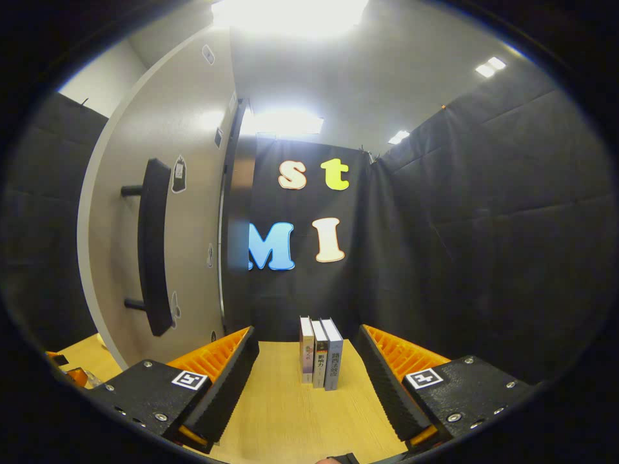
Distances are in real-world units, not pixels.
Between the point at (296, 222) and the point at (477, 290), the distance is one thousand forty-two millimetres.
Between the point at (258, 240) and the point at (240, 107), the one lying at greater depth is the point at (258, 240).
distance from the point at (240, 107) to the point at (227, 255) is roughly four hundred thirty-five millimetres
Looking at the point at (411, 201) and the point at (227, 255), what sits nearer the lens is the point at (227, 255).
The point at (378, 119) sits two thousand five hundred sixty-one millimetres from the camera.
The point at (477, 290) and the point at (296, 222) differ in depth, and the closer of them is the point at (477, 290).
